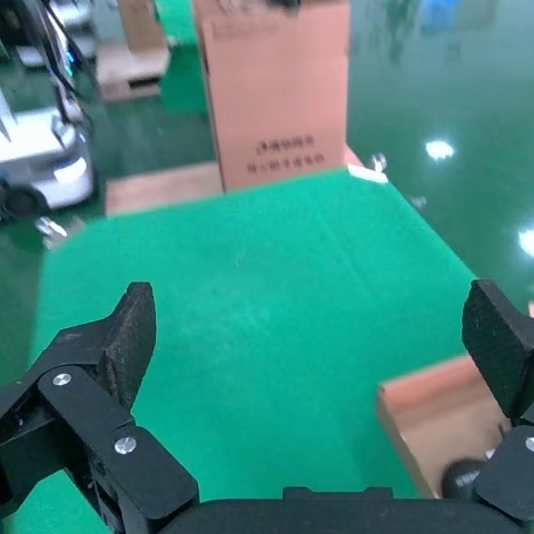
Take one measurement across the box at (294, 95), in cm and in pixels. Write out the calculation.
True size ~ 39.1 cm
Edges: (207, 95), (346, 95)
Size in the image = 346 - 207 = 139 px
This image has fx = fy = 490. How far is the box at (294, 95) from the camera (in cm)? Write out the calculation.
Depth = focal length * true size / size in the image = 490 * 39.1 / 139 = 137.8 cm
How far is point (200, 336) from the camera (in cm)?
61.3
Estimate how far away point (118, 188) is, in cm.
202.4
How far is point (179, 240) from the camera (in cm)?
76.3
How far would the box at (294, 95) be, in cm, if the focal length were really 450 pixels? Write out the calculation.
Depth = focal length * true size / size in the image = 450 * 39.1 / 139 = 126.6 cm
